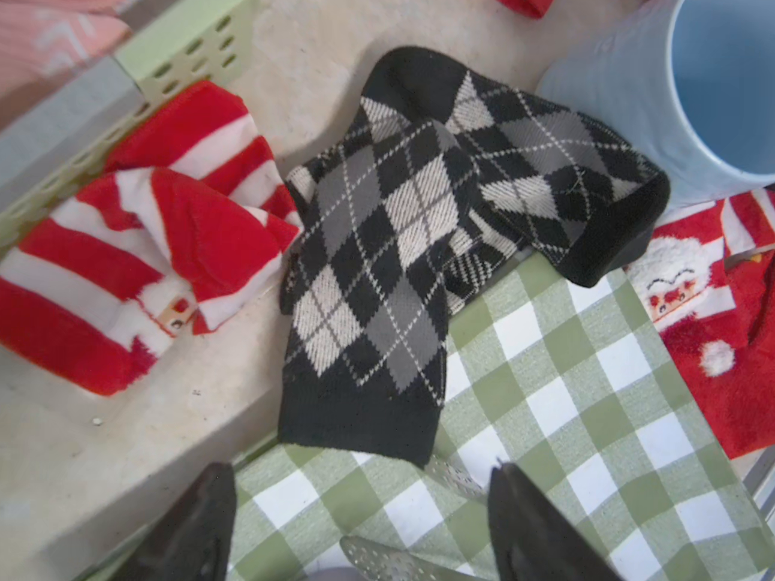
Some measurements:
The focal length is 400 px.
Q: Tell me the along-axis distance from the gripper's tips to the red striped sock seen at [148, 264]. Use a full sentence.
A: Only counting the approach direction, the red striped sock seen at [148, 264] is forward of the fingertip plane by 92 mm.
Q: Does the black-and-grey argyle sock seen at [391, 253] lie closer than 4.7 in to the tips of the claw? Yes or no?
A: Yes.
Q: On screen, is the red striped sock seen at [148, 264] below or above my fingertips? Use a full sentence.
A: The red striped sock seen at [148, 264] appears above the fingertips in the image.
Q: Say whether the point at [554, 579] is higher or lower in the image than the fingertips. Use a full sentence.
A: The point at [554, 579] is lower in the image.
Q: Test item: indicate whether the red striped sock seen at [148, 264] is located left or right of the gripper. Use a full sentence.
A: For alignment with the red striped sock seen at [148, 264], the direction of travel is left.
